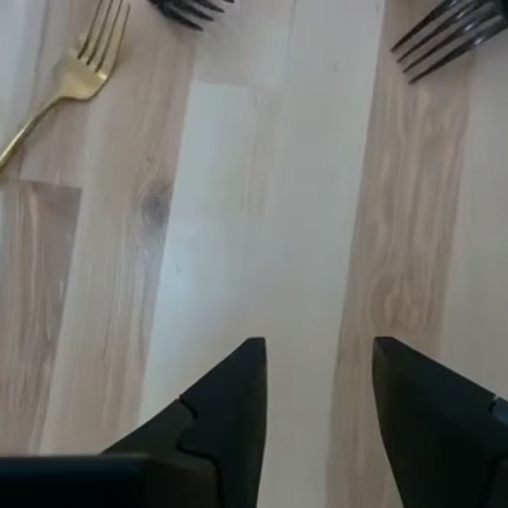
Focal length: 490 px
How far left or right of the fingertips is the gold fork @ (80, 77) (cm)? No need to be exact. 11 left
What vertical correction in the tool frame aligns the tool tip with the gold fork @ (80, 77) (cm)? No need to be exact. 7 up
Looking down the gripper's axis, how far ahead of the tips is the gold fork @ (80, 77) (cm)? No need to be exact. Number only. 16
